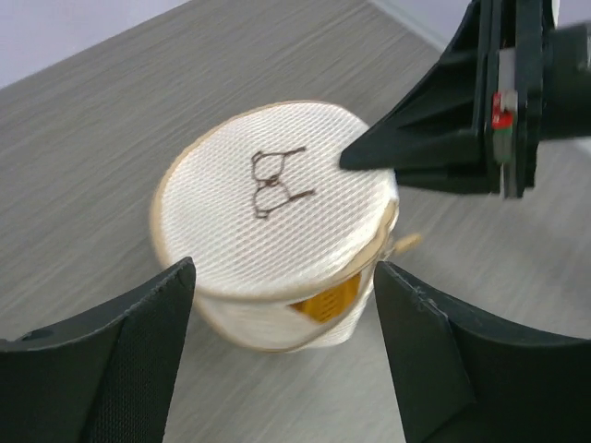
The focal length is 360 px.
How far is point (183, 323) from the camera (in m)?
0.127
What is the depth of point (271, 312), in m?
0.201
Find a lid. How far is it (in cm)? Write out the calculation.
Position in the image: (257, 202)
Endpoints: (163, 263), (338, 167)
Apparent span = √((338 - 163)² + (263 - 167)²) = 200 px
Actual span ≈ 11.4 cm
Distance from the camera = focal length · actual span / apparent span = 360 · 11.4 / 200 = 20.5 cm
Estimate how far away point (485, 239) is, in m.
0.368
